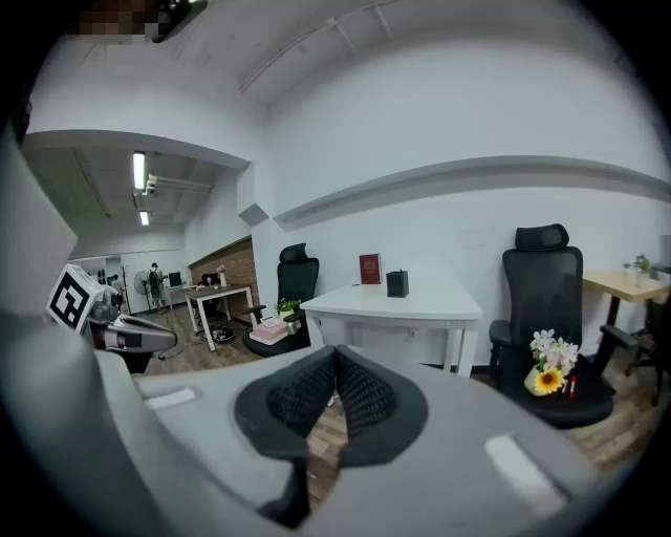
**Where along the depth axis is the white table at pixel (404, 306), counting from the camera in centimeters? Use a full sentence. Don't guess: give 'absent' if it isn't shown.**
Seen from the camera, the white table at pixel (404, 306) lies at a depth of 58.3 cm.

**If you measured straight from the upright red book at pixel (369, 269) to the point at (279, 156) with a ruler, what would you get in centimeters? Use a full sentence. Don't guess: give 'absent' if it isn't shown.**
Going straight from the upright red book at pixel (369, 269) to the point at (279, 156) covers 147.6 cm.

